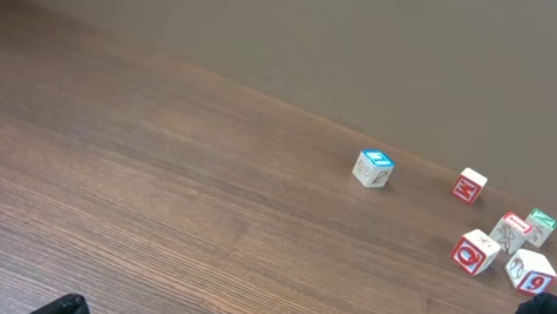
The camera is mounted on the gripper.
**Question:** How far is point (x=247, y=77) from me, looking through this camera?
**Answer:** 0.64 m

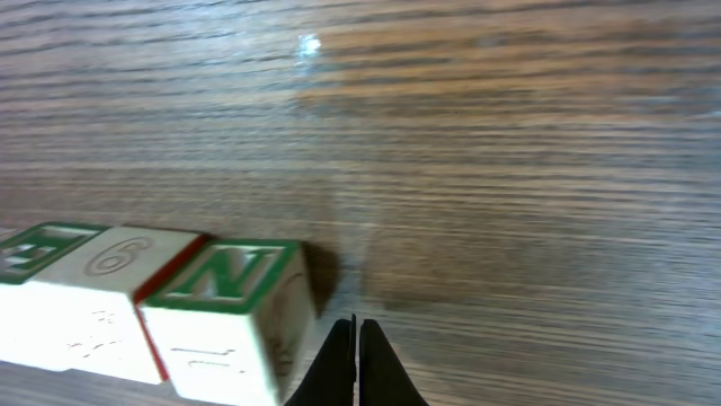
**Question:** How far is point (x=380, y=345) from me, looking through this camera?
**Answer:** 0.08 m

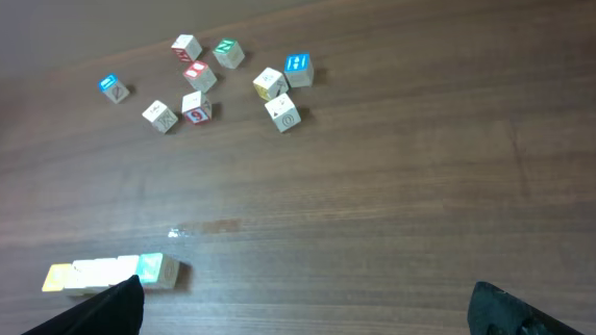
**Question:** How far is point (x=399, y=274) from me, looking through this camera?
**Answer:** 0.30 m

